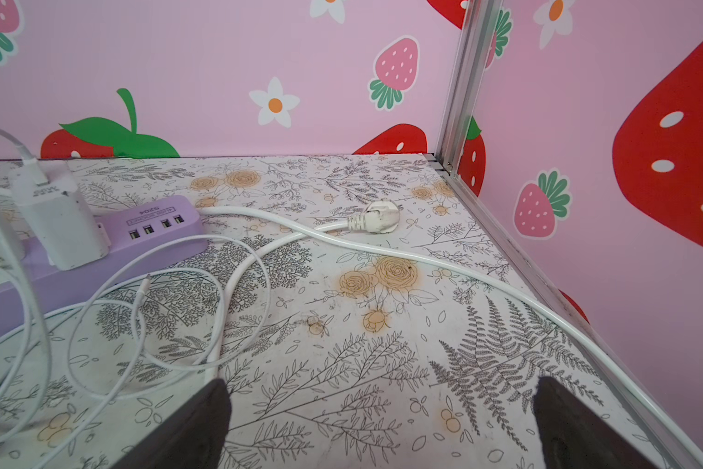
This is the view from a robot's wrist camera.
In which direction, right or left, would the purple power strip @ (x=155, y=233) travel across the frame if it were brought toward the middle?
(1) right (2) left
1
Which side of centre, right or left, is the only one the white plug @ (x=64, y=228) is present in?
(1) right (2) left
2
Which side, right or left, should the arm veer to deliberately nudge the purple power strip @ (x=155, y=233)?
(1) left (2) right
1
